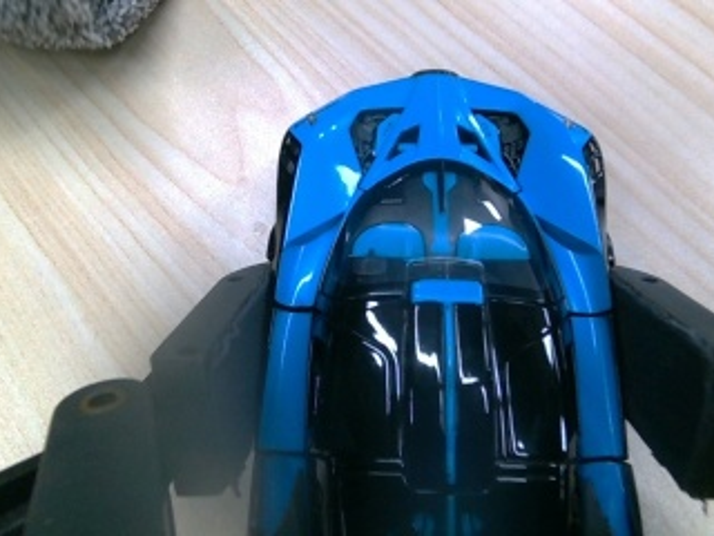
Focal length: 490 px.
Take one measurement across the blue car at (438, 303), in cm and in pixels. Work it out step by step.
Real size ≈ 5.4 cm
Endpoints: (273, 303), (610, 303)
Size in the image = 610 - 273 = 337 px
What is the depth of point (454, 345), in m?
0.071
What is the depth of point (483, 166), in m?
0.083
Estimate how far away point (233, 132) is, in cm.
13.0
